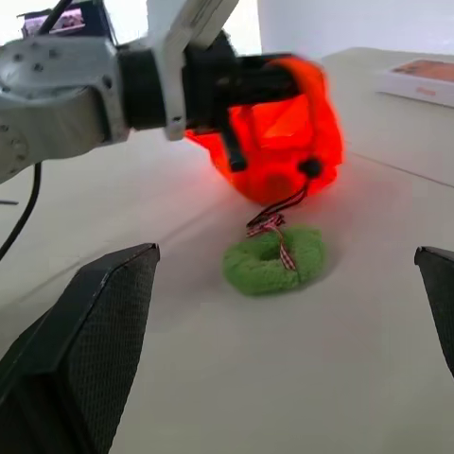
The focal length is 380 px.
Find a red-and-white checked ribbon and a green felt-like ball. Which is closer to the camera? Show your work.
Red-and-white checked ribbon: at (270, 224), depth ≈ 28.3 cm
Green felt-like ball: at (253, 269), depth ≈ 24.9 cm
Comparison: 24.9 < 28.3
Closer: green felt-like ball
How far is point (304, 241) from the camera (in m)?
0.261
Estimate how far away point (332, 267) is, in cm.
25.5
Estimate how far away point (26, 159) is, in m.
0.214
